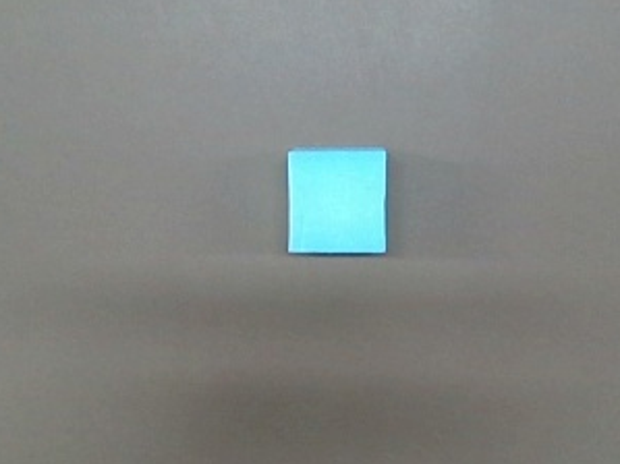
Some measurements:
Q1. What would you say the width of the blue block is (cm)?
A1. 5.9 centimetres

